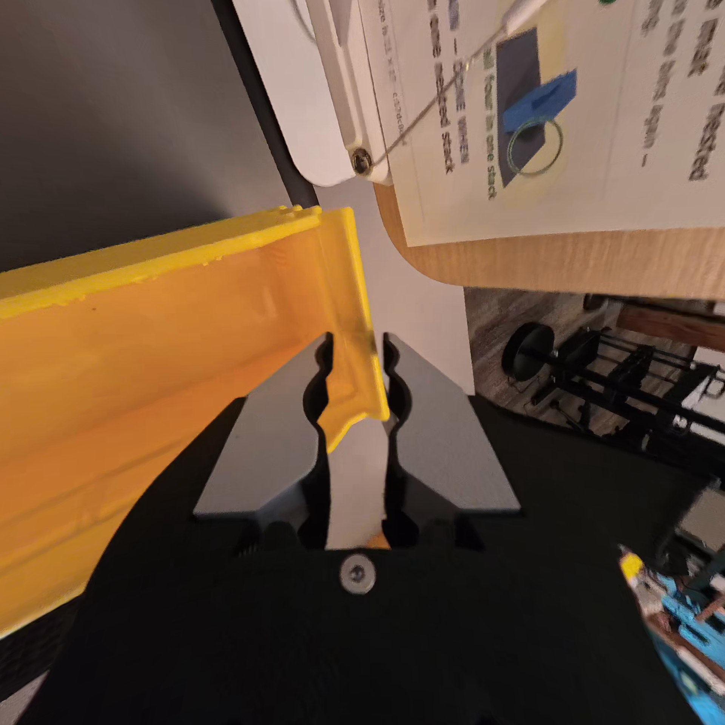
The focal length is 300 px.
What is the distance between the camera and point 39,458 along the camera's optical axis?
0.19 meters

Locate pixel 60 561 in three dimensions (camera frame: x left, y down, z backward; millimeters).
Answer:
(135, 89, -136)

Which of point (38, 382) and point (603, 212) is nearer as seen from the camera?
point (603, 212)

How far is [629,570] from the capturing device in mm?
2914

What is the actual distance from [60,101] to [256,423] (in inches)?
9.82

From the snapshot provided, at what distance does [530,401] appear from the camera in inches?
86.93

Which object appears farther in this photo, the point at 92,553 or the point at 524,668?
the point at 92,553

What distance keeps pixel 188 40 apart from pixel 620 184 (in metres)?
0.27

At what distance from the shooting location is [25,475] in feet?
0.58

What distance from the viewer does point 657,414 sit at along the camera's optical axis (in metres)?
1.64

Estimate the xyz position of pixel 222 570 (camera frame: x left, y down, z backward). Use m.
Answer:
(0.023, 0.035, -0.051)

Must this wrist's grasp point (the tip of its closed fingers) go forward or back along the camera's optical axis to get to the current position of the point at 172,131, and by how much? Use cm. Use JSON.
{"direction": "forward", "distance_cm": 5.8}

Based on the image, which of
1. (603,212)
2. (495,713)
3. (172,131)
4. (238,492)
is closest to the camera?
(495,713)

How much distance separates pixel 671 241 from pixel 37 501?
0.31 meters

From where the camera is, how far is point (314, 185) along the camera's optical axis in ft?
0.89

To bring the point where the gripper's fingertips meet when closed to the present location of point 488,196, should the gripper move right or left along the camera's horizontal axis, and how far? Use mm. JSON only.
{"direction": "right", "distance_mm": 59}

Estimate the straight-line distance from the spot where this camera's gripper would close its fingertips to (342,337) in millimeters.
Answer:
19

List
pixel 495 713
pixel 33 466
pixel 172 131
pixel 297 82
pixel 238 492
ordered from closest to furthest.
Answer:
1. pixel 495 713
2. pixel 238 492
3. pixel 33 466
4. pixel 172 131
5. pixel 297 82

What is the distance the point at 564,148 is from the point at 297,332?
193mm

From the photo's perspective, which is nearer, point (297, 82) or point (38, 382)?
point (38, 382)

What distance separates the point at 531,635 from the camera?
1.71 inches

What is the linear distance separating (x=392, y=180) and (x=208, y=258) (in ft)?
0.35

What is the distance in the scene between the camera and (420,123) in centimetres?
13.4

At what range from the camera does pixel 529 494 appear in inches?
2.61

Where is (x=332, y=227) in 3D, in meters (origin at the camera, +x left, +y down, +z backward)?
(0.013, -0.057, -0.129)

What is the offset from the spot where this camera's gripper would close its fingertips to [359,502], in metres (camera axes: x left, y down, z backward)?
(0.003, 0.242, -0.347)

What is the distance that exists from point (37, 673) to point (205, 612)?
49.2 cm
